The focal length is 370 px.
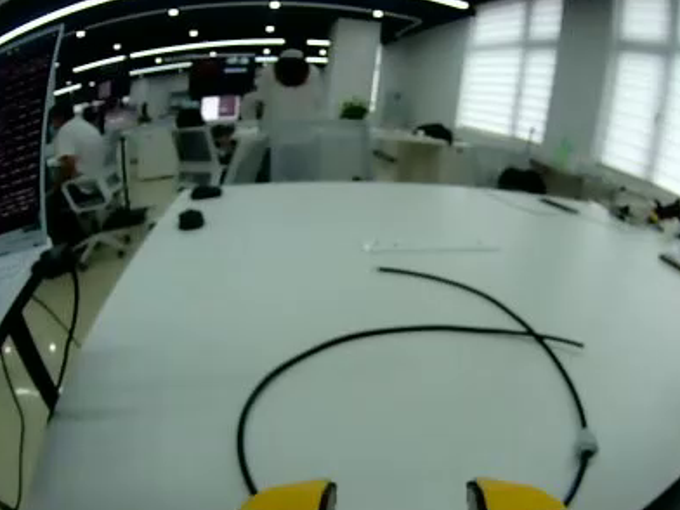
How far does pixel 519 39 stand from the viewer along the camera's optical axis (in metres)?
3.025

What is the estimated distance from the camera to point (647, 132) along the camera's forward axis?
1.851 m

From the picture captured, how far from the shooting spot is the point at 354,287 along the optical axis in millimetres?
545

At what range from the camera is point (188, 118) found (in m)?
2.487

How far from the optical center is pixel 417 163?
412.2 cm

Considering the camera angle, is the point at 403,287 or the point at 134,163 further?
the point at 134,163

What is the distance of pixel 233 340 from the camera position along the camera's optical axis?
416 mm

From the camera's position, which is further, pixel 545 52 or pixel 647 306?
pixel 545 52

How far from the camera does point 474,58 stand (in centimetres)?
374.6

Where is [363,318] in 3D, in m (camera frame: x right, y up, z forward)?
(0.030, -0.081, 0.467)

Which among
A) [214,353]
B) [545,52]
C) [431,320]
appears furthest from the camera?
[545,52]

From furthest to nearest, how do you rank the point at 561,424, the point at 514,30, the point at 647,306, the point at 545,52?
1. the point at 514,30
2. the point at 545,52
3. the point at 647,306
4. the point at 561,424

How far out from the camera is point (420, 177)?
13.293 ft

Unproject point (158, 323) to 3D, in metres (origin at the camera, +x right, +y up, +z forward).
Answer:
(-0.244, -0.080, 0.442)

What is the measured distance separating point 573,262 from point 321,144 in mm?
1106

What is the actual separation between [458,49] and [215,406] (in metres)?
4.894

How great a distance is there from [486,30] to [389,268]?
4.221 metres

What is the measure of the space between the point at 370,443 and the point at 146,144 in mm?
5729

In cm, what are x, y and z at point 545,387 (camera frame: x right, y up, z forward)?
(22.7, -14.3, 34.1)

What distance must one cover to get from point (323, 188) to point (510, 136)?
297.0 cm

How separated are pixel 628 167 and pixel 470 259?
2.402 metres

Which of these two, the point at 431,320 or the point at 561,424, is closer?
the point at 561,424

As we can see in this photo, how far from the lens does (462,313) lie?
489mm
